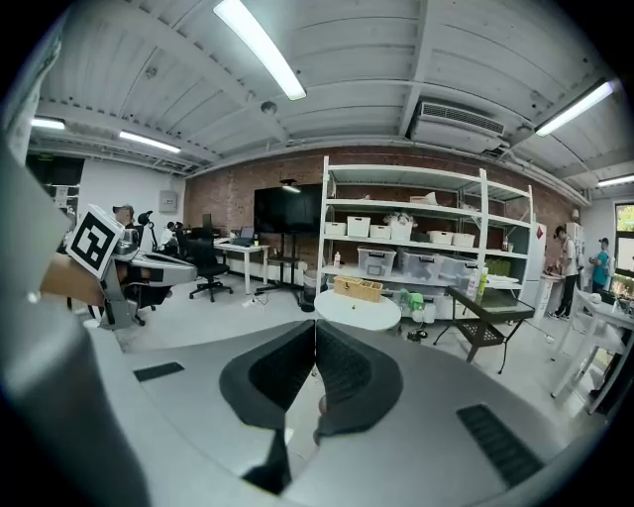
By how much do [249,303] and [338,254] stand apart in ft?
4.568

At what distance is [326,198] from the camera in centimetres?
173.6

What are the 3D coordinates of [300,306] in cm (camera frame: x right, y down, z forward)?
(-23.6, 76.5, 201.8)

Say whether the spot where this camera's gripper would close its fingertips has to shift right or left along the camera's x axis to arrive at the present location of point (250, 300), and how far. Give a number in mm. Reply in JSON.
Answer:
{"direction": "left", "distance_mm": 961}

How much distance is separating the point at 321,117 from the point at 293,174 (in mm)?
1074

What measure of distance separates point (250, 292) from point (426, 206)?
2.696 metres

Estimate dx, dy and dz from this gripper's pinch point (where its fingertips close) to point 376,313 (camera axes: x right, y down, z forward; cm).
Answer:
(32.0, 27.2, 62.1)

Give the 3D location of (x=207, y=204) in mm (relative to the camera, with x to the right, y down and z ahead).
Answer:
(-2856, -1231, 3295)

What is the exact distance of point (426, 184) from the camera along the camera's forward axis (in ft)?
5.831

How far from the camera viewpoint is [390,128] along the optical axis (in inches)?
75.90

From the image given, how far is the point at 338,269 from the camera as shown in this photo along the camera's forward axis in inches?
72.11

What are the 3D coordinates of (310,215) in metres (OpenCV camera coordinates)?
(-0.096, -0.498, 2.010)

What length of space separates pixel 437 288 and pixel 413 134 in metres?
2.177

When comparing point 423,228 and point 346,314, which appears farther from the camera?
point 423,228

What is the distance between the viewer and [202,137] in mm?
2158

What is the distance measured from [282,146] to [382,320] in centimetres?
302.2

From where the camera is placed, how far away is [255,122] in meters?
1.999

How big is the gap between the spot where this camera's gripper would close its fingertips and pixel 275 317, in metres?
1.857

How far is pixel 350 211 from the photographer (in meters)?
2.229

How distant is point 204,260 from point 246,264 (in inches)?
28.88

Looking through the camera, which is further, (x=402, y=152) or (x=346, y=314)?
(x=402, y=152)

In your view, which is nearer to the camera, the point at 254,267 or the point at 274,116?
the point at 274,116

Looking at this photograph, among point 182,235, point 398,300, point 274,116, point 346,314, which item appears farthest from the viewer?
point 182,235

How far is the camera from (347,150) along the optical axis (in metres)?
2.180

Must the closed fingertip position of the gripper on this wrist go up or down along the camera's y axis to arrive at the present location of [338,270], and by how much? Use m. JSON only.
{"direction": "down", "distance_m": 0.178}

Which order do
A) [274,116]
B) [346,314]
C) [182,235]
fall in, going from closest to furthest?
[346,314] → [274,116] → [182,235]

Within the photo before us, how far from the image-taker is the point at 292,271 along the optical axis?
2375mm
